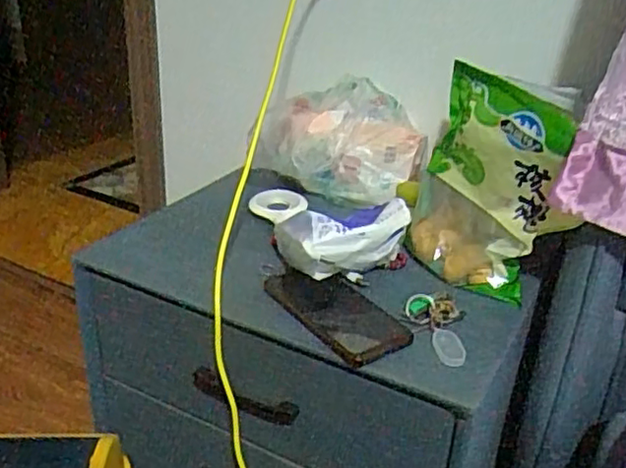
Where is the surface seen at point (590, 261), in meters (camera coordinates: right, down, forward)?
(0.288, 0.028, 0.688)

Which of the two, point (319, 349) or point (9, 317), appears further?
point (9, 317)

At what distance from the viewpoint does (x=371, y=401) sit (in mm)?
636

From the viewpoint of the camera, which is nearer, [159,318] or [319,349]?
[319,349]

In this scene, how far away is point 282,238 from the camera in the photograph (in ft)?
2.423

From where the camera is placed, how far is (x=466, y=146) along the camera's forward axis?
71.4 cm

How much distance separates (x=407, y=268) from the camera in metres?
0.790

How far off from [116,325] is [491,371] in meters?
0.436

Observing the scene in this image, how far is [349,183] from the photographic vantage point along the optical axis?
36.61 inches

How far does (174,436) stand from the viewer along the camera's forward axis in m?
0.815

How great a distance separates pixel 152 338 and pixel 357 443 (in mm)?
267

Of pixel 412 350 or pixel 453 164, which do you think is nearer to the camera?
pixel 412 350

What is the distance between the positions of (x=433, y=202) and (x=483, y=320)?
170 mm

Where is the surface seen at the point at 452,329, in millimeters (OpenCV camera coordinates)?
(140, 97, 666)

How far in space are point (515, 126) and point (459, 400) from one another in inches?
10.90

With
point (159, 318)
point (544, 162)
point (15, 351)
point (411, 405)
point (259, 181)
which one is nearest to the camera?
point (411, 405)

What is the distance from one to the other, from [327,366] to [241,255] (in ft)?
0.703

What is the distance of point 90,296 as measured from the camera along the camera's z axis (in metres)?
0.789

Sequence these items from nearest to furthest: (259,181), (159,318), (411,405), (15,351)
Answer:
1. (411,405)
2. (159,318)
3. (259,181)
4. (15,351)

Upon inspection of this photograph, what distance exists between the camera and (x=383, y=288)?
73.1 cm

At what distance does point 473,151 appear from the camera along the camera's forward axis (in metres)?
0.713

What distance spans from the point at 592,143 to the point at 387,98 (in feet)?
1.283

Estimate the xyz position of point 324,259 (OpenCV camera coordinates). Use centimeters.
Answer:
(1.2, 2.7, 70.6)
